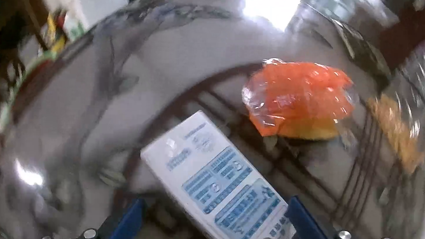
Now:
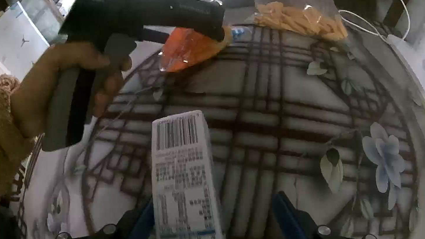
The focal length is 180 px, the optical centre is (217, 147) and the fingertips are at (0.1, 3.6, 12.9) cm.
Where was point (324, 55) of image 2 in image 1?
[393, 182]
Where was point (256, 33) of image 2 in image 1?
[368, 122]
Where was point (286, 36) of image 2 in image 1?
[383, 144]
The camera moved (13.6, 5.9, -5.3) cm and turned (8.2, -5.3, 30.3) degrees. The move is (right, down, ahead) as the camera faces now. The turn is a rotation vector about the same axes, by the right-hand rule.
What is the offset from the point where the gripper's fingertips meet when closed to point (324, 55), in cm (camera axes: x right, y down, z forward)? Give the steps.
In image 1: (393, 182)
Lens distortion: too large to triangulate
Estimated depth ≈ 20.1 cm
Right of the camera ≈ 15.5 cm
Down from the camera ≈ -13.3 cm
Offset = (right, down, depth) - fingertips = (15.5, -13.3, 20.1) - (0.1, 3.6, 12.9) = (15.4, -16.9, 7.2) cm
Between the fingers? no
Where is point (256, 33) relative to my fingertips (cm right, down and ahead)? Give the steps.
In image 1: (368, 122)
Lens distortion: too large to triangulate
Estimated depth ≈ 24.1 cm
Right of the camera ≈ 6.4 cm
Down from the camera ≈ -18.3 cm
Offset = (right, down, depth) - fingertips = (6.4, -18.3, 24.1) - (0.1, 3.6, 12.9) = (6.3, -21.9, 11.2) cm
Between the fingers? no
